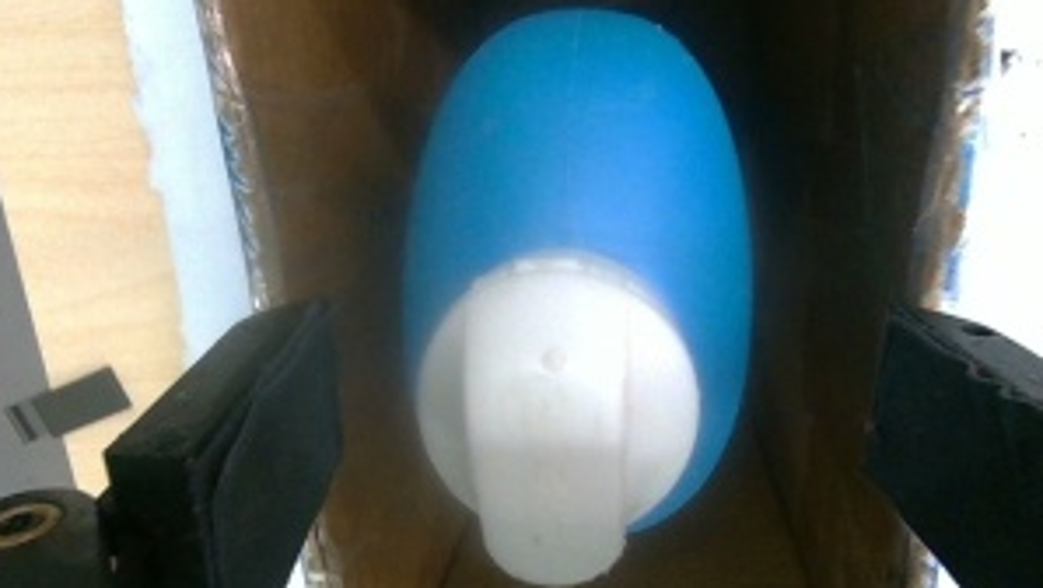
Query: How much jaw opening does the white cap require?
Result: 3.2 cm
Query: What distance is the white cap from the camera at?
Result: 8.0 cm
